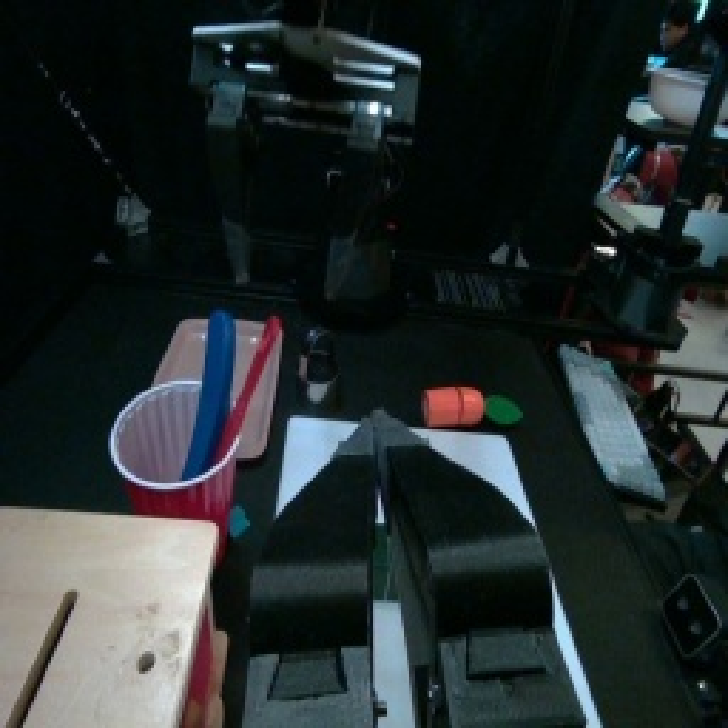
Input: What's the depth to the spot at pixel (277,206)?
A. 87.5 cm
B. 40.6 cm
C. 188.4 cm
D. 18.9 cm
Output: A.
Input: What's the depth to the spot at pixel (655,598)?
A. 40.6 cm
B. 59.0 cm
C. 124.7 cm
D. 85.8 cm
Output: A.
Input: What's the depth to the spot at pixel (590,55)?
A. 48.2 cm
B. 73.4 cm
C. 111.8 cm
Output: B.
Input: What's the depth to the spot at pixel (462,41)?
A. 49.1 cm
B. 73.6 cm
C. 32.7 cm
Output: B.
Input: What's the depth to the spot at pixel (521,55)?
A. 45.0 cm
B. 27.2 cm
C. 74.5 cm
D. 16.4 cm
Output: C.
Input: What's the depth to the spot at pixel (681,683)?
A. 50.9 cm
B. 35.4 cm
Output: B.
